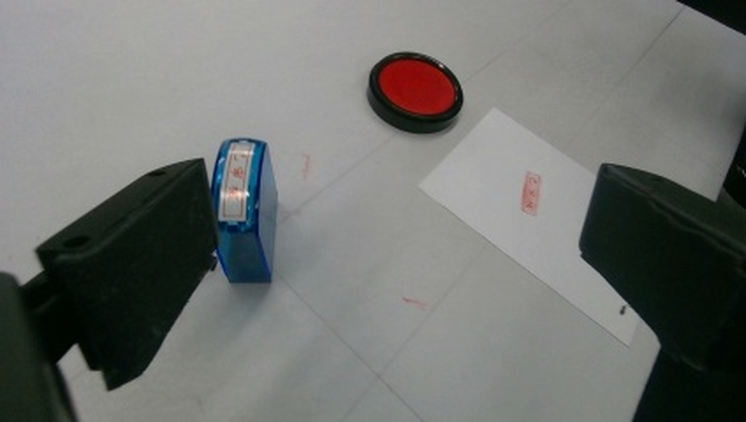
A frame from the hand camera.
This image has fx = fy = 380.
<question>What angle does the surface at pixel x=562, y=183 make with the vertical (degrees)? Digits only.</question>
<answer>90</answer>
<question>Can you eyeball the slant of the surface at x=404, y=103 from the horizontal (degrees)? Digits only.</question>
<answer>1</answer>
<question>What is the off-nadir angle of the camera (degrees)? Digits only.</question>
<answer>33</answer>
